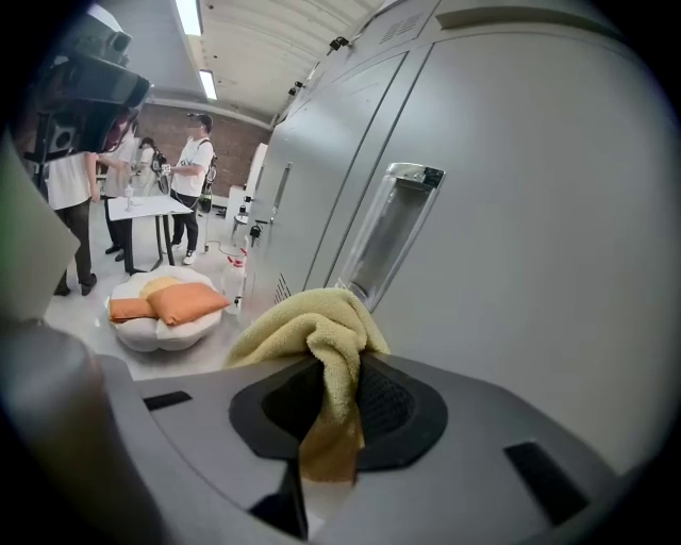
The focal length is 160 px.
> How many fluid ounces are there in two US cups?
There are 16 US fluid ounces in two US cups.
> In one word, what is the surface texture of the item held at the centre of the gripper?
Fuzzy
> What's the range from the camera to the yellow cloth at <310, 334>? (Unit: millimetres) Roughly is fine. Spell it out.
ninety-six millimetres
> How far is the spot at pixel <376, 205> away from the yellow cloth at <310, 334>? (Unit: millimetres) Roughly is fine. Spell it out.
ninety-eight millimetres
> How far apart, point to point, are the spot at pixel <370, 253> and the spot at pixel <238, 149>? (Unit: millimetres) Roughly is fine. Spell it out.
five thousand four hundred eighty-three millimetres
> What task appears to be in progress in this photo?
A gripper appears to be handling a yellow cloth beside a large grey cabinet, possibly to wipe it.
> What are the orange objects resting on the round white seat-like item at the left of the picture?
They are cushions.
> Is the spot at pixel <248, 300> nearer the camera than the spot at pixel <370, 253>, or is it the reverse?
the spot at pixel <370, 253>
